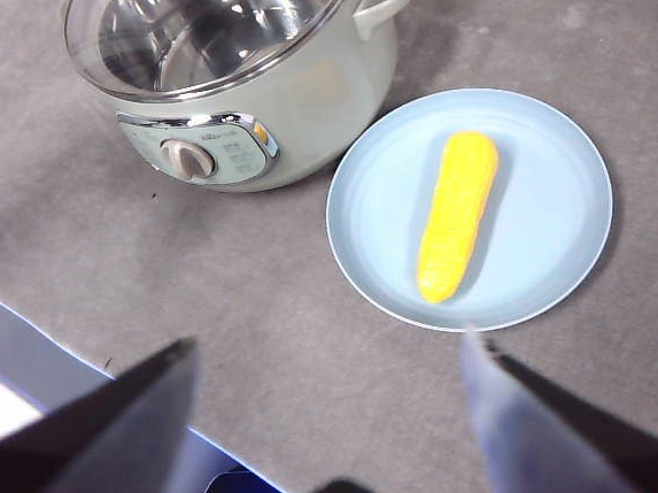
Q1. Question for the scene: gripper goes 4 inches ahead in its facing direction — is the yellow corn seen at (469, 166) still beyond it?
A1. Yes

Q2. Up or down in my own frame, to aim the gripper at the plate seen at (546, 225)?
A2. In the gripper's own frame, pointing straight at the plate seen at (546, 225) requires the gripper to move down.

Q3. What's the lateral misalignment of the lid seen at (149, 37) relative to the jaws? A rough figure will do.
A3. The side-to-side move that centers the gripper on the lid seen at (149, 37) is 6 inches left.

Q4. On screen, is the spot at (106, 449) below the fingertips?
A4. Yes.

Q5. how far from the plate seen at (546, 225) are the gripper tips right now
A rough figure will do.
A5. Straight-line range from the fingertips to the plate: 11 inches.

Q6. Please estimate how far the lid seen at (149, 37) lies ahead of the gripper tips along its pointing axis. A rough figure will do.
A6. Moving straight along its axis, the tool tip reaches the level of the lid seen at (149, 37) after 15 inches.

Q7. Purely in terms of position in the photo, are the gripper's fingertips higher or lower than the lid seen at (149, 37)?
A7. In the photo, the gripper's fingertips appear lower than the lid seen at (149, 37).

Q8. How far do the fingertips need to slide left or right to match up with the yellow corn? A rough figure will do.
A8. Centering the tool tip on the yellow corn calls for a sideways translation of 4 inches right.

